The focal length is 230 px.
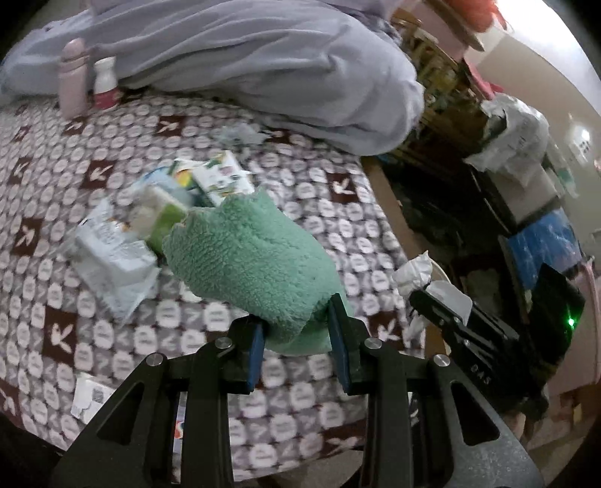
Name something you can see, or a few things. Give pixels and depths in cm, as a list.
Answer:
- patterned bedspread (331, 210): 31.5 cm
- fuzzy green cloth (248, 259): 8.7 cm

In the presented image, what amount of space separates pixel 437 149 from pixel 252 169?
4.093ft

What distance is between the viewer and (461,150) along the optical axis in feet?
3.480

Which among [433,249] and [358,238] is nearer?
[358,238]

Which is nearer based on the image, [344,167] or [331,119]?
[331,119]

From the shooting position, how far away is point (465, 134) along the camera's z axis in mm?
947

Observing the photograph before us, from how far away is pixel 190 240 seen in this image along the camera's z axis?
0.087 meters

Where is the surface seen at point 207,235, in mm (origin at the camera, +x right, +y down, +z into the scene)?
(-35, -4, 84)

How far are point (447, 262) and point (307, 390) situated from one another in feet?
4.560

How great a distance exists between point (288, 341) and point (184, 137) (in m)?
0.339

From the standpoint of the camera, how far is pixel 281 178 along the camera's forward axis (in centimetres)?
31.6

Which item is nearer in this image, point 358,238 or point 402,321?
point 402,321

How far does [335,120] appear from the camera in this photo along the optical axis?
32.4cm

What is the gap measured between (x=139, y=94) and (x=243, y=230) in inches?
18.44

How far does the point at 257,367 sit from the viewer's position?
0.077 meters

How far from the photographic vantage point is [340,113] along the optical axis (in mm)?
312

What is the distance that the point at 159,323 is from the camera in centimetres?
18.1

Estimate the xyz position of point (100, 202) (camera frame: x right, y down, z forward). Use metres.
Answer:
(-0.247, -0.054, 0.208)
